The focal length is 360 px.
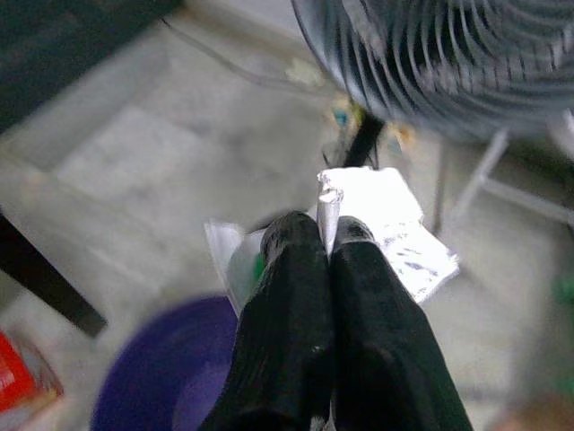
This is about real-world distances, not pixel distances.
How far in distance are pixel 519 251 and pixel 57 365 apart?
1.046m

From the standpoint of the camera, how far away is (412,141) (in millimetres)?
1052

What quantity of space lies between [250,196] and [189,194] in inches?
5.63

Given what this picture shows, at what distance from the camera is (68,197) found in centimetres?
82.7

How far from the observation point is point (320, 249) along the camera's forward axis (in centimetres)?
7.7

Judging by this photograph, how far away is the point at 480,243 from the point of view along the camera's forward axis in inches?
35.79

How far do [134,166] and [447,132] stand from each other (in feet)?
2.515

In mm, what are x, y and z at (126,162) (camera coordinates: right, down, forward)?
(-381, -118, 876)

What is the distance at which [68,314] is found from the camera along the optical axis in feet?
1.858

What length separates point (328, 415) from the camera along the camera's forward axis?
0.210ft

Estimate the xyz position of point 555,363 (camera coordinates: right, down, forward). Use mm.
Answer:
(606, 338, 815)

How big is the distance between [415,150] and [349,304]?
3.455ft

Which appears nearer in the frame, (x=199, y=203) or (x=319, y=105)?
(x=199, y=203)

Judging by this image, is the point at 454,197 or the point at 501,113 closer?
the point at 501,113

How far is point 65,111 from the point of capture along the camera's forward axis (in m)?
0.919

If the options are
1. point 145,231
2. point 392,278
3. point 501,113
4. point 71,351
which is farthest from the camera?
point 145,231

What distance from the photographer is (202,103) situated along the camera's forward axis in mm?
996
